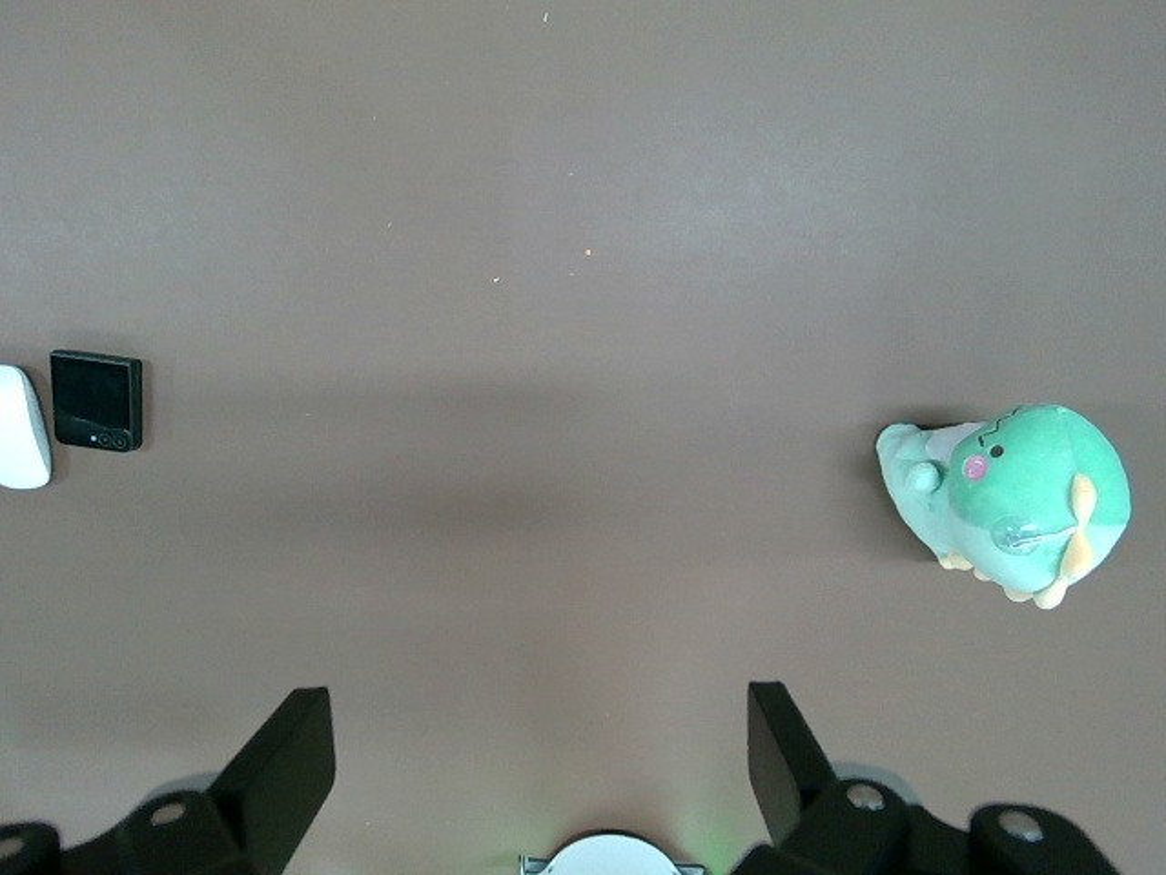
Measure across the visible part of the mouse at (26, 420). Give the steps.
Actual span ≈ 10.5 cm
Opposite edges: (26, 374), (26, 489)
Span in the image = 489 - 374 = 115 px
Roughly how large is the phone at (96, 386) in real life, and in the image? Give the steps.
Actual span ≈ 8.4 cm
Opposite edges: (96, 354), (96, 447)
Span in the image = 447 - 354 = 93 px
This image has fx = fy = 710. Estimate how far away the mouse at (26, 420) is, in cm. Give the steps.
Distance from the camera = focal length · actual span / span in the image = 710 · 10.5 / 115 = 64.8 cm
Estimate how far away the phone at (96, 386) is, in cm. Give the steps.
Distance from the camera = focal length · actual span / span in the image = 710 · 8.4 / 93 = 64.1 cm
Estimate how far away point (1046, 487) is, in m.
0.439
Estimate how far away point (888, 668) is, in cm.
65.3
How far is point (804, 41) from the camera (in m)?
0.538
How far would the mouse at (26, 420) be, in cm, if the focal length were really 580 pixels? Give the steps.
Distance from the camera = focal length · actual span / span in the image = 580 · 10.5 / 115 = 53.0 cm
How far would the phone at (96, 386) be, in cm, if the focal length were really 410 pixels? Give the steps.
Distance from the camera = focal length · actual span / span in the image = 410 · 8.4 / 93 = 37.0 cm
